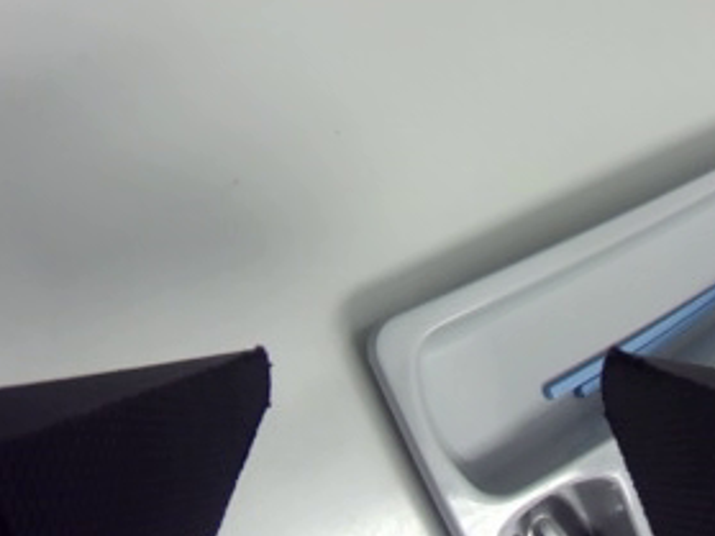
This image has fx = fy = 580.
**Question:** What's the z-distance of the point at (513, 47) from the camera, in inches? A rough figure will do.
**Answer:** 12 inches

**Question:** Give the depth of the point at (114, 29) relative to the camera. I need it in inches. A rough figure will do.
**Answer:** 10 inches

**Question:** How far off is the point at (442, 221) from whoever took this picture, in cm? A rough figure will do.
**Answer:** 26 centimeters

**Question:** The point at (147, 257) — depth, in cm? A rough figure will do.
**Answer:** 23 centimeters

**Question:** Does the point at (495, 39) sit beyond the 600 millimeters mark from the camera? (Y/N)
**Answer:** N

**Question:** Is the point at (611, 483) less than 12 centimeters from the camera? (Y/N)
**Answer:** N

